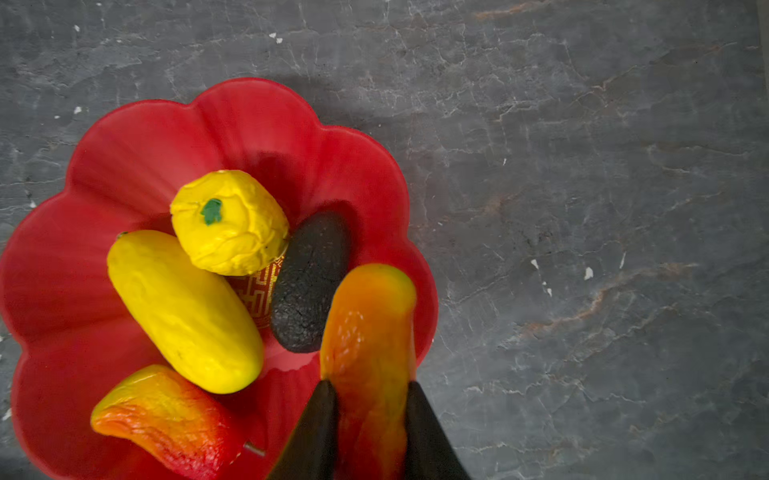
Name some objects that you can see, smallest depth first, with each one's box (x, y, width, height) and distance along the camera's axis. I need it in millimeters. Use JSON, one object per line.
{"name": "yellow round fruit", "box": [170, 170, 119, 106], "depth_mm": 152}
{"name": "yellow mango", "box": [107, 230, 157, 164], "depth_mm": 157}
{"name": "black avocado", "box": [271, 211, 79, 142], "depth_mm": 170}
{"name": "red bowl", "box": [0, 79, 438, 401], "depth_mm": 172}

